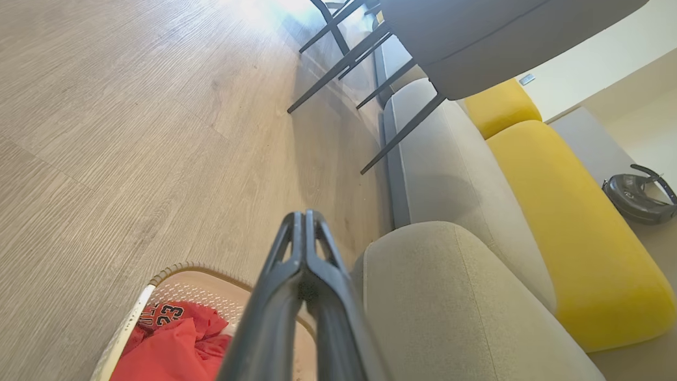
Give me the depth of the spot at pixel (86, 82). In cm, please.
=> The spot at pixel (86, 82) sits 57.3 cm from the camera.
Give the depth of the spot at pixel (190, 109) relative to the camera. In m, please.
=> From where the picture was taken, the spot at pixel (190, 109) is about 0.750 m away.
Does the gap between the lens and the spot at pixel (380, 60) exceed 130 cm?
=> yep
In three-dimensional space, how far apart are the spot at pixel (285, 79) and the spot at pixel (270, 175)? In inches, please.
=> The distance of the spot at pixel (285, 79) from the spot at pixel (270, 175) is about 20.4 in.
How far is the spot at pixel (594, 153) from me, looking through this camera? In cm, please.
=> The depth of the spot at pixel (594, 153) is 201.6 cm.
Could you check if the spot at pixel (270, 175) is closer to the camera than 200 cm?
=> yep
